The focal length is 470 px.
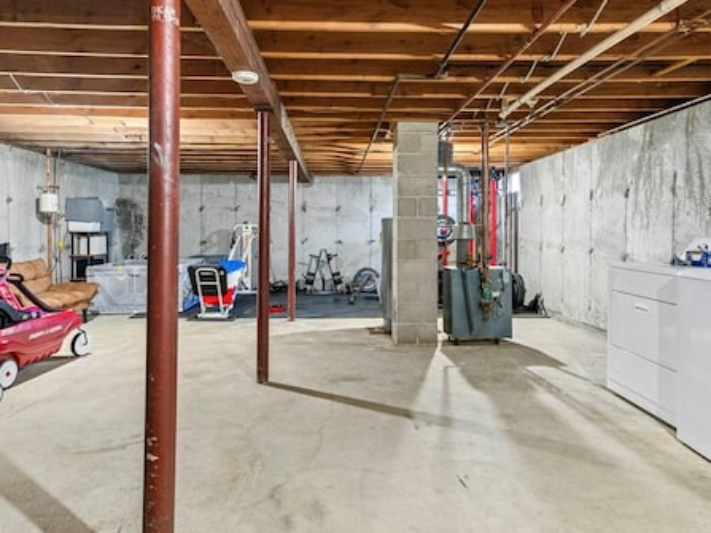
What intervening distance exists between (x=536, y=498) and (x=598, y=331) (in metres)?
4.25

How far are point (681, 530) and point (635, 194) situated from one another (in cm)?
415

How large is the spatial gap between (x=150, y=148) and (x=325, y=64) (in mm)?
2294

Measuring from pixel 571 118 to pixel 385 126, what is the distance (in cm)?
200

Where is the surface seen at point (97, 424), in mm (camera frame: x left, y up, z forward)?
(1591, -963, 2928)

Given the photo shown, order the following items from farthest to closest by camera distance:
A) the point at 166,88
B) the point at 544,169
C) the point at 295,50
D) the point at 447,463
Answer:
the point at 544,169 > the point at 295,50 > the point at 447,463 > the point at 166,88

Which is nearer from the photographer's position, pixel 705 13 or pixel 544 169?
pixel 705 13

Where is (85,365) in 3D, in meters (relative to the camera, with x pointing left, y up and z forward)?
(2.45, -0.88, 4.26)

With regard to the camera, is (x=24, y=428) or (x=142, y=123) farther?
(x=142, y=123)

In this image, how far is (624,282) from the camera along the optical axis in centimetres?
332

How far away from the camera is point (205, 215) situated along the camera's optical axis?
9.70m

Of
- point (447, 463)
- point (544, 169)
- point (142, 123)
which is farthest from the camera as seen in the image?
point (544, 169)

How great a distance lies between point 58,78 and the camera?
150 inches

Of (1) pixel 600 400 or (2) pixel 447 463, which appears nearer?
(2) pixel 447 463

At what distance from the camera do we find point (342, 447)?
2.61m

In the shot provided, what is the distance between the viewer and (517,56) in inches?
120

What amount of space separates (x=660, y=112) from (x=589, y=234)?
1.79 metres

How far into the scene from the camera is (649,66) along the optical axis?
360 centimetres

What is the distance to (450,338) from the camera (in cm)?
505

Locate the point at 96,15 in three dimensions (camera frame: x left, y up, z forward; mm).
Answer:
(1508, 1461, 2610)

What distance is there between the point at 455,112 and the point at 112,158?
5765 mm

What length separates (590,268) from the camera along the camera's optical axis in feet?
19.8

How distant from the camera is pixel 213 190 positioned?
9669 millimetres
